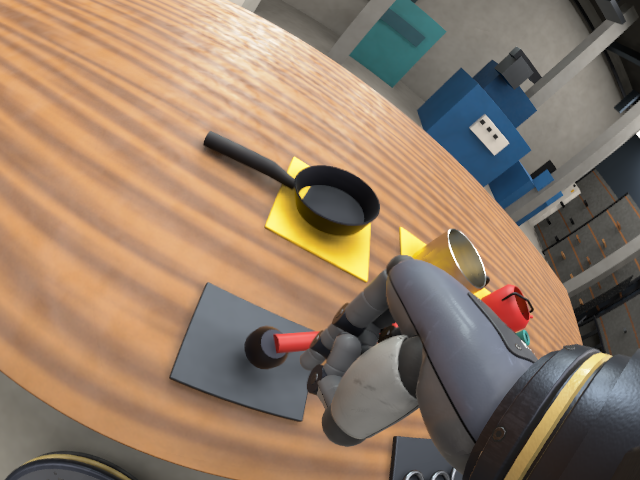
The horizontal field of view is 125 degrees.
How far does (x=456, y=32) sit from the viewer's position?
464.5cm

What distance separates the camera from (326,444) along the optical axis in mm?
248

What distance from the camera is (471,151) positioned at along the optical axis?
4.297 m

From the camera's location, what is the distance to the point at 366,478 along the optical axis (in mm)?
244

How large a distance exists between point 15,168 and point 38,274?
0.437ft

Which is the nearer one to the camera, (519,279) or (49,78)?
(49,78)

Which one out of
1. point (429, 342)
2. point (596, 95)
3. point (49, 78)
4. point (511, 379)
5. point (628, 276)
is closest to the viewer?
point (511, 379)

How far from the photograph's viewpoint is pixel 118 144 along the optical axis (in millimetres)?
282

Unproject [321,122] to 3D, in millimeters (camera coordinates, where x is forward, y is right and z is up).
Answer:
(577, 3, 244)

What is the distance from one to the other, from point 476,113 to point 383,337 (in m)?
4.770

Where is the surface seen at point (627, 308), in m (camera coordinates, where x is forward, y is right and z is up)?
(3.484, 6.214, -1.384)

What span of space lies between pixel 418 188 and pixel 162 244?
0.593m

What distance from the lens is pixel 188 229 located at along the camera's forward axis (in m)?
0.290

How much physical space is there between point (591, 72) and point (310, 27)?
6.784 meters

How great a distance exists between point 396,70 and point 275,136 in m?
5.182

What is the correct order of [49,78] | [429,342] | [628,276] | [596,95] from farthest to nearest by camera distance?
1. [596,95]
2. [628,276]
3. [49,78]
4. [429,342]

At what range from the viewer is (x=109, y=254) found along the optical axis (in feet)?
0.738

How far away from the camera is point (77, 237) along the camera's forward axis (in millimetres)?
211

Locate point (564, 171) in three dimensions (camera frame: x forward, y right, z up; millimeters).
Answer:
(3925, 4411, 1236)

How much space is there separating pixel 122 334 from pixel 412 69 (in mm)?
6905

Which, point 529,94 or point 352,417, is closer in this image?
point 352,417

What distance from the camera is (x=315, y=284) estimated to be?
0.351 m

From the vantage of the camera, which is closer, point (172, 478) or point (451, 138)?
point (172, 478)
